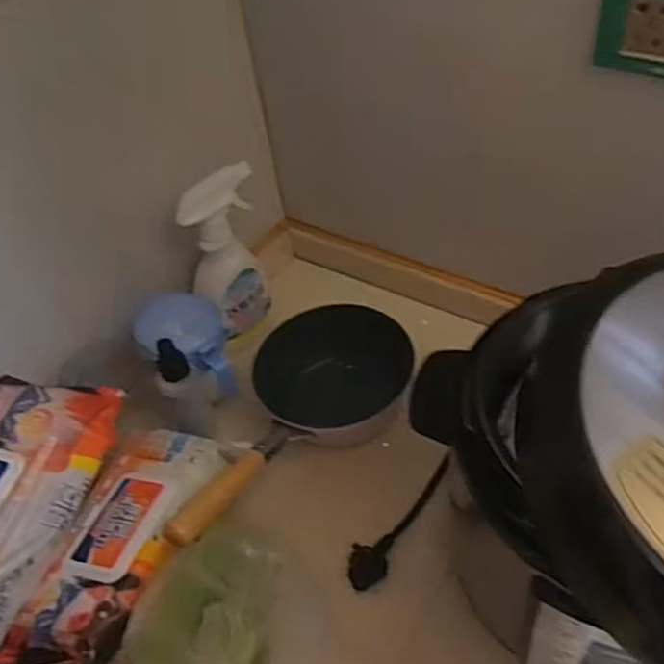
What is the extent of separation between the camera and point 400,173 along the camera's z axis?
0.92 m

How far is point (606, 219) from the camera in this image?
880 millimetres

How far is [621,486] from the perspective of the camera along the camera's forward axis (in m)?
0.27

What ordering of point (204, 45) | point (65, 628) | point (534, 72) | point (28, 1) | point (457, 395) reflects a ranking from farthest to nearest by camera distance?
point (534, 72) > point (204, 45) > point (28, 1) > point (65, 628) > point (457, 395)

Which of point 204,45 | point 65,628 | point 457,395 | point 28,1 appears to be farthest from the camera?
point 204,45

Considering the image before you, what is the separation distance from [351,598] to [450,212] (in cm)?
56.3

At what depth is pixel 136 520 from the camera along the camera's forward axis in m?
0.57

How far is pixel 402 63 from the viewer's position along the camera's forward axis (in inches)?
34.49

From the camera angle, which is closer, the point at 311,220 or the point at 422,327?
the point at 422,327

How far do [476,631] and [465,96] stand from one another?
0.68m

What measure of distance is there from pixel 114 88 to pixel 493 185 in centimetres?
49.4

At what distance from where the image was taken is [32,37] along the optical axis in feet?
2.06

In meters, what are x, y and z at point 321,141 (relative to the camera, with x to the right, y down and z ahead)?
(-0.005, -0.249, 0.893)

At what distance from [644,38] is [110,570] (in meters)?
0.59

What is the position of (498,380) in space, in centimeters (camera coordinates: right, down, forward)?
(11.3, 3.2, 42.4)

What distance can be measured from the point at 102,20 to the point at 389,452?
502mm

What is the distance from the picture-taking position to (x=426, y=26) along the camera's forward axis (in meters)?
0.86

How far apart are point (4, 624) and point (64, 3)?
527mm

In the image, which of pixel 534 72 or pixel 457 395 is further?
pixel 534 72

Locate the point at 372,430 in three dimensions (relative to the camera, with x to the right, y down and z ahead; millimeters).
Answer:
(48, 104, 684)

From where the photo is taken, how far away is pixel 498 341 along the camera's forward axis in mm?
453

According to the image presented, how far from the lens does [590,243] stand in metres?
0.89

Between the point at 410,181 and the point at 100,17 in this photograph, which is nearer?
the point at 100,17
